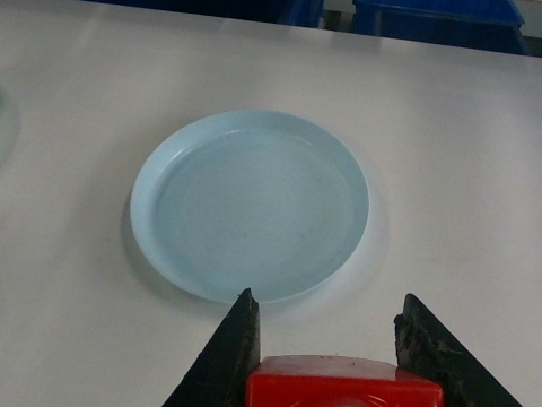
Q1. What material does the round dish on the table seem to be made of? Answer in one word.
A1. Plastic

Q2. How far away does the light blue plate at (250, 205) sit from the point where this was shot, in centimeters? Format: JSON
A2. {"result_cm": 36.6}

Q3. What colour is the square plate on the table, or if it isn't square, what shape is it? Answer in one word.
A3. Round

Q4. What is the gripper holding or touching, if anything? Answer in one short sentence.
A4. It seems to be holding a shiny red object between its black fingers.

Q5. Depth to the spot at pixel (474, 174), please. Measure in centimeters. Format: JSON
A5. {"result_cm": 39.0}

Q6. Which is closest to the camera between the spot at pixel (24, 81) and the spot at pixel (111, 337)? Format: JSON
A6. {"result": "spot at pixel (111, 337)"}

